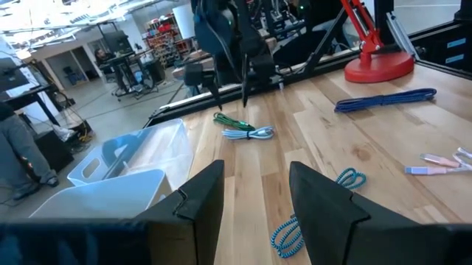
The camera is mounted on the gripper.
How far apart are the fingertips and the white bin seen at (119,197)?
32 cm
